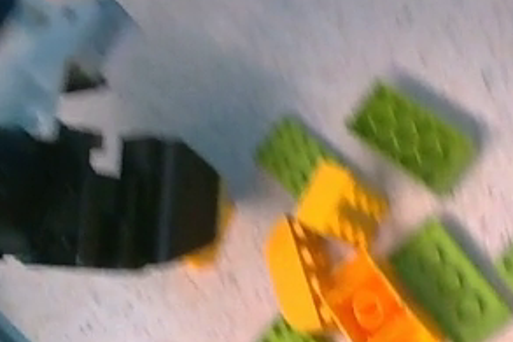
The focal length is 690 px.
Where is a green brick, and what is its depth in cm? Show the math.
Location: (440, 279)
Opposite edges: (408, 239), (489, 338)
Size in the image = √((489 − 408)² + (338 − 239)²) = 128 px
Physical size ≈ 6.4 cm
Depth = focal length × physical size / size in the image = 690 × 6.4 / 128 = 34.5 cm
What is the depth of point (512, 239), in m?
0.335
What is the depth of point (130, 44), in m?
0.474
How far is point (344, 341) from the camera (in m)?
0.364
